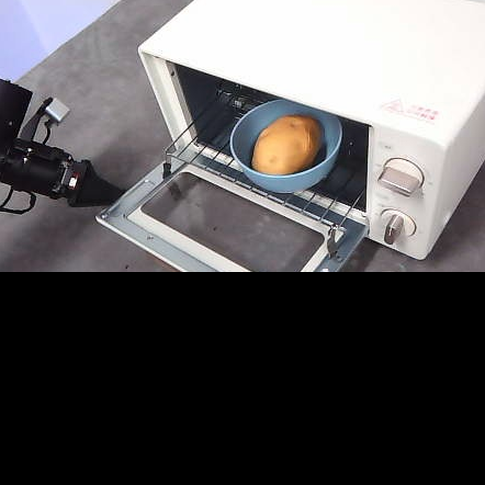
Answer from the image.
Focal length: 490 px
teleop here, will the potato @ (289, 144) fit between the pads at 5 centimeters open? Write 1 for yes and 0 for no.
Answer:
0
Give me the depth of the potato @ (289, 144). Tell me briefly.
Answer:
The depth is 51.3 centimeters.
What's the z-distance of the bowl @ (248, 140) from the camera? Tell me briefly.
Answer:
About 55.8 centimeters.
